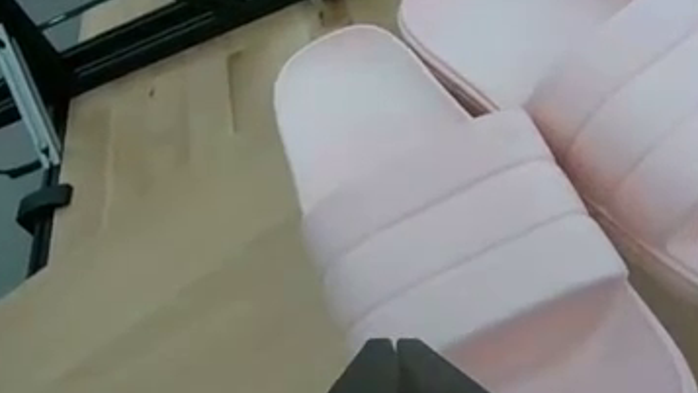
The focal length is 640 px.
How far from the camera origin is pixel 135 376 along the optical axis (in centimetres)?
28.6

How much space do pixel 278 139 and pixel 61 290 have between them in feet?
0.47

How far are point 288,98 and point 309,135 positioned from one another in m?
0.03

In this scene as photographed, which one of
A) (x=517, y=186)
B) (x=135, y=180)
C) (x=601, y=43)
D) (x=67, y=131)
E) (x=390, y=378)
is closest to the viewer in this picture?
(x=390, y=378)

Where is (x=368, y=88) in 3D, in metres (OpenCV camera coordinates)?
(0.009, -0.051, 0.313)

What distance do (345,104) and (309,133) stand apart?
22mm

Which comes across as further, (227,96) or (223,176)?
(227,96)

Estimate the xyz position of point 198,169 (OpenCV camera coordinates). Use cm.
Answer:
(-8.6, -1.5, 36.3)

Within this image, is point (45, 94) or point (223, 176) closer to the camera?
point (223, 176)

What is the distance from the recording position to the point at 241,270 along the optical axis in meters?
0.31

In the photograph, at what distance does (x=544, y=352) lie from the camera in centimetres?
18.4

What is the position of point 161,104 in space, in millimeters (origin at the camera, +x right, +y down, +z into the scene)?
(-199, -96, 681)

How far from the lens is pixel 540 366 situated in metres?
0.18

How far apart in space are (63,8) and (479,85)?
2.218 feet

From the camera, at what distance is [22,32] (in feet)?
2.27

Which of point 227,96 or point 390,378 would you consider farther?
point 227,96

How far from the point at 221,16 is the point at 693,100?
59.1cm

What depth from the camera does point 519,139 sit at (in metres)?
0.21

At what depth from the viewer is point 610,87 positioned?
0.23 metres

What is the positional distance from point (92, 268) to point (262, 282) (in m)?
0.11

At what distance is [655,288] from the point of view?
1.262 ft

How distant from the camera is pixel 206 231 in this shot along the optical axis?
330mm

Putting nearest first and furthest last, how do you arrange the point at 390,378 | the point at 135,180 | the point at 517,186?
the point at 390,378 → the point at 517,186 → the point at 135,180
